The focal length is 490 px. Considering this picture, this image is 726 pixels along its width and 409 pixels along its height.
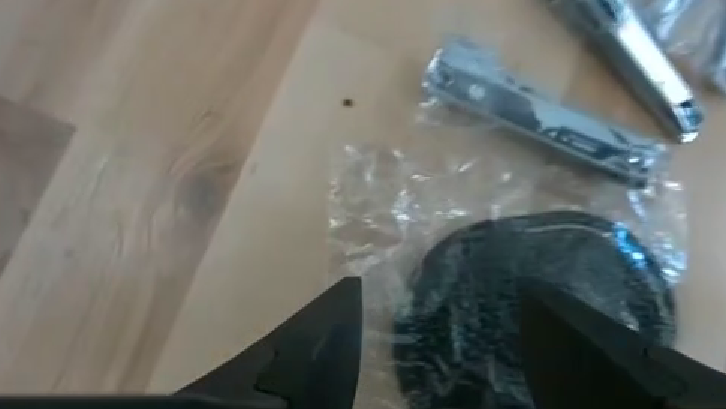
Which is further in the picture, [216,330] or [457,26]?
[457,26]

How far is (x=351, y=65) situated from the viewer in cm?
15.1

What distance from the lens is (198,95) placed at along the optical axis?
14.3 centimetres

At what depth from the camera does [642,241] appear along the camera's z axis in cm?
16.1

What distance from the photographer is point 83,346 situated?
0.430 feet

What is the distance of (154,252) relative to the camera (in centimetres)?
13.6

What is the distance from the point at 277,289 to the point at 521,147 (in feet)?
0.294

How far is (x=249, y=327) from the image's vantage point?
0.453ft

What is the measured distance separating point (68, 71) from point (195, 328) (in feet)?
0.256

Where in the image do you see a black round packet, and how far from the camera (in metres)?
(469, 318), 0.144 metres

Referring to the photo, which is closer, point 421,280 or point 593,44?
point 421,280

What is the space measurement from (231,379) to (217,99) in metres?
0.100

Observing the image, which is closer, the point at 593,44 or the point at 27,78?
the point at 27,78

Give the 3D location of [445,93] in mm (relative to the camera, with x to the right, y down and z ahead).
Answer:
(27, -36, 155)

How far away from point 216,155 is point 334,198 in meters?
0.036

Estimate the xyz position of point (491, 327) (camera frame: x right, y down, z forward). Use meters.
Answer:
(0.039, 0.037, 0.145)

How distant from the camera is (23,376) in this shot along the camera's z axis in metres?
0.128

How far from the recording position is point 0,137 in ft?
0.439
